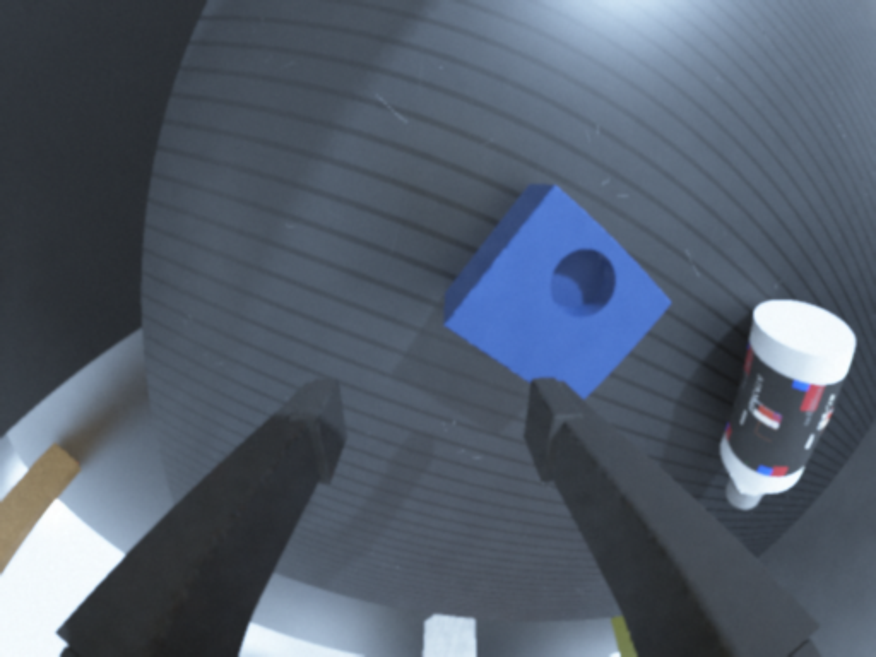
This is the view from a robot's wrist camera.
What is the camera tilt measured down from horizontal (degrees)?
66
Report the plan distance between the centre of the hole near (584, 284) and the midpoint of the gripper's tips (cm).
5.8
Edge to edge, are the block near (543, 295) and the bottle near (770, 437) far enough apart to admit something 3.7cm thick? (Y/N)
Y
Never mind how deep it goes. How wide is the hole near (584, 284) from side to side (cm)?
2.4
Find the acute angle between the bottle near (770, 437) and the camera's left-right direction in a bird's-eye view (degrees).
78
